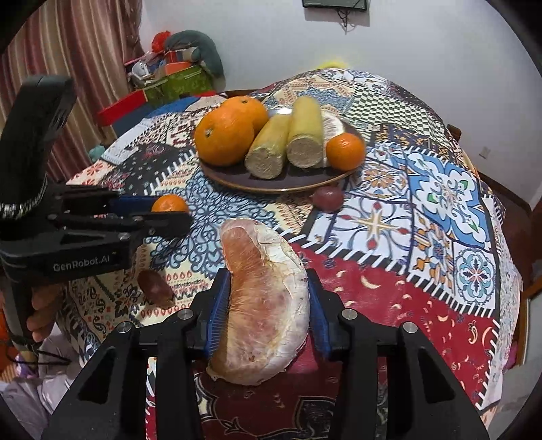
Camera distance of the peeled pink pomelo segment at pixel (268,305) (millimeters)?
96

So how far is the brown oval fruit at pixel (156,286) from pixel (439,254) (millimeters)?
213

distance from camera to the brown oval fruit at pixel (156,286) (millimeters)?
117

